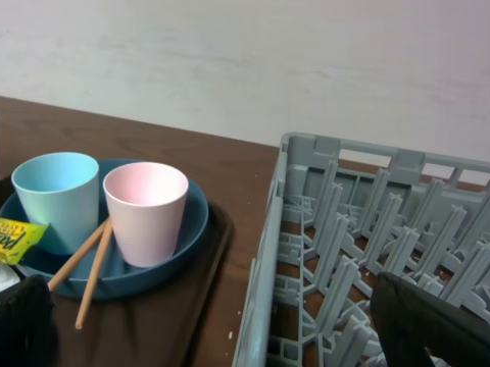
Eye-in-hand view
Relative to the gripper, is the light-blue cup at column 55, row 179 on the left? Answer yes or no.
Answer:
yes
How much lateral travel brings the tool tip in line with the pink cup at column 146, row 185?
Answer:
left 57 mm
After a 100 mm push forward along its pointing axis, is the end effector still shy of the dark-blue dish at column 126, row 279? Answer yes or no.
Answer:
yes
Q: lateral offset of the dark-blue dish at column 126, row 279 from the end effector's fingertips.
Answer:
left 63 mm
How far ahead along the tool axis is the pink cup at column 146, row 185 from the TCP?
Answer:
225 mm
